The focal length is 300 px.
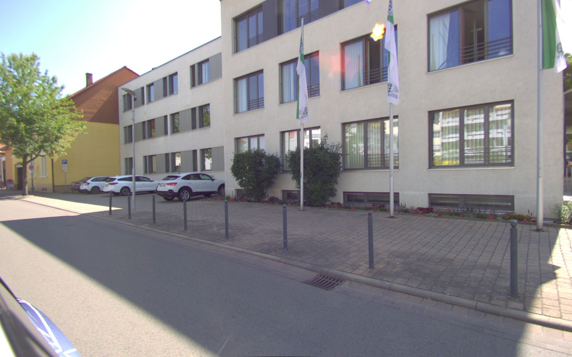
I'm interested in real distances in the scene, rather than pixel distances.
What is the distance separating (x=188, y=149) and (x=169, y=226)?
1616cm

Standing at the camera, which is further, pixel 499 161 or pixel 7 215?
pixel 7 215

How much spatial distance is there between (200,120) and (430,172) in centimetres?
1779

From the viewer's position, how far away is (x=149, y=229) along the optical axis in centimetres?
854

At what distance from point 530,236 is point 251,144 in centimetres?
1263

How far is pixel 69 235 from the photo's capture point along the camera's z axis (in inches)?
316

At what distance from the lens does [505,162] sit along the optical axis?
9.06m

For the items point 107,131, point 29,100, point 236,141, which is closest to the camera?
point 236,141

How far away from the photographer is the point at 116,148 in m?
32.2

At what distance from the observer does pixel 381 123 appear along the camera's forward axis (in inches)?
464

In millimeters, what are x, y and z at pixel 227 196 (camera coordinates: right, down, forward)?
(-3111, 1043, 17003)

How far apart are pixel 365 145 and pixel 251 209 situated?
5202 mm

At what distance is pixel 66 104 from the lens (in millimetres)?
23942

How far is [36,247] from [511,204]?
12.5 m

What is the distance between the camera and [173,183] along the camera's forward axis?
51.9ft

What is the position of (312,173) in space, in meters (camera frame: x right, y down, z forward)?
(1.19, -0.13, 11.21)

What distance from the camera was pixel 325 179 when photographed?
11169 mm

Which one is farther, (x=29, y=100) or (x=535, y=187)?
(x=29, y=100)

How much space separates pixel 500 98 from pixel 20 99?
33.8 meters

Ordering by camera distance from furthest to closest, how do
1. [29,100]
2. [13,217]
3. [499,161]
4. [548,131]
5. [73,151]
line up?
[73,151]
[29,100]
[13,217]
[499,161]
[548,131]

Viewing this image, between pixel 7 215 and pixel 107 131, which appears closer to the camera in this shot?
pixel 7 215

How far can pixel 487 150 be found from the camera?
9313 millimetres

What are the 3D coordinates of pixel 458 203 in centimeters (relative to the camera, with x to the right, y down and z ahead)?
(621, 87, 1041)
